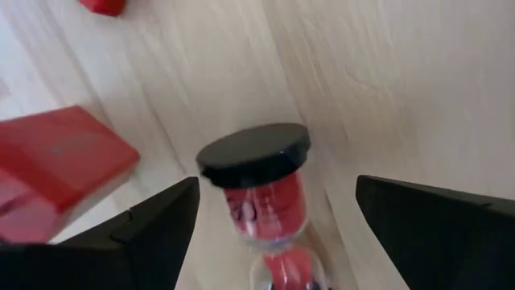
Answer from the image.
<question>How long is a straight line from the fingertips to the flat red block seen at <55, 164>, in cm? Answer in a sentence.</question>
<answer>From the end effector fingertips to the flat red block seen at <55, 164> it is 9.0cm.</answer>
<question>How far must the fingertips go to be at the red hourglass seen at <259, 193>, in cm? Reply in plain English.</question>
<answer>Distance from the fingertips to the red hourglass seen at <259, 193>: 1.4cm.</answer>
